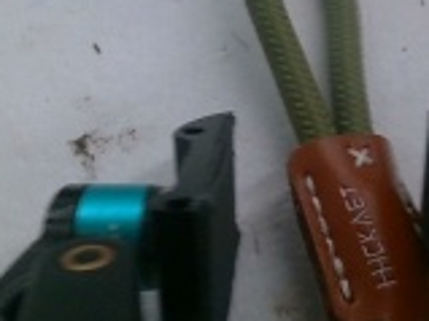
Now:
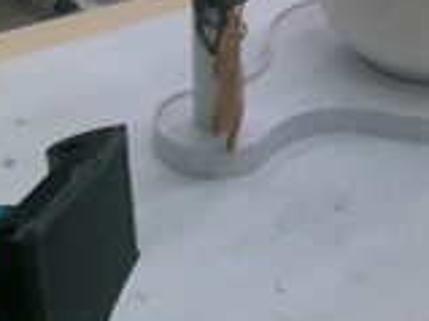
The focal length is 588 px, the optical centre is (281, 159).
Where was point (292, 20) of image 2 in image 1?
out of view
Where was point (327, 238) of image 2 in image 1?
out of view
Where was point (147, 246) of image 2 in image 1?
out of view
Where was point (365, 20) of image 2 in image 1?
out of view
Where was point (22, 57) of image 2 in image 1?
out of view
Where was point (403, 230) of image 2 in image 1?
out of view
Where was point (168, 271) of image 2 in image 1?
out of view
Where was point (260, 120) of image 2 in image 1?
out of view
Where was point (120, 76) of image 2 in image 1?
out of view
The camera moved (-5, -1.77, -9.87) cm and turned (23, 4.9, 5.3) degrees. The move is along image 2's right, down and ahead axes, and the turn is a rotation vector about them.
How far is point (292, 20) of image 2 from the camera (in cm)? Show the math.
Same point in image 1: out of view, so can't triangulate
Depth by eye ≈ 39.0 cm
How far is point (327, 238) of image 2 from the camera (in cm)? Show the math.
Same point in image 1: out of view, so can't triangulate
Depth by eye ≈ 24.5 cm
